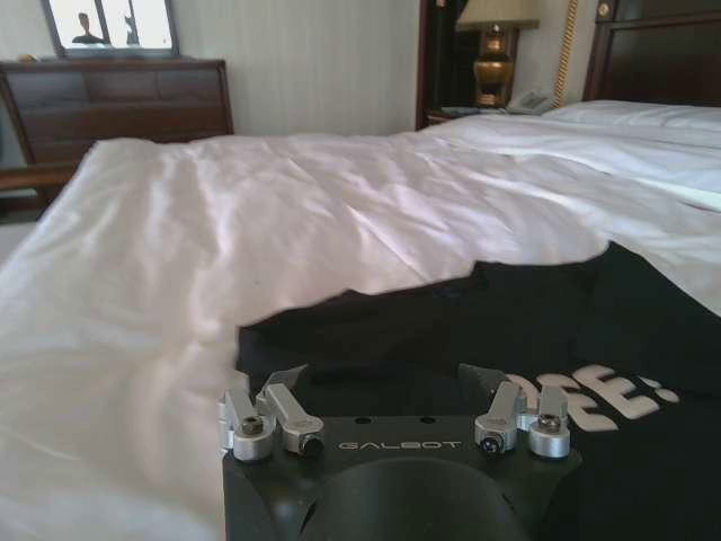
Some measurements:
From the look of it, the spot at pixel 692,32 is 6ft from the camera.
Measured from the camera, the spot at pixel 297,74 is 11ft away.
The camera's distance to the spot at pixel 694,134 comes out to 3ft.
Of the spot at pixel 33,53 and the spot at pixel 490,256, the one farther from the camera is the spot at pixel 33,53.
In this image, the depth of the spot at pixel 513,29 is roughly 8ft.
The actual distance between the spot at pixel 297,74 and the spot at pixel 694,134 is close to 9ft.
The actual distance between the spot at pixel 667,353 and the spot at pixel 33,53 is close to 11ft.
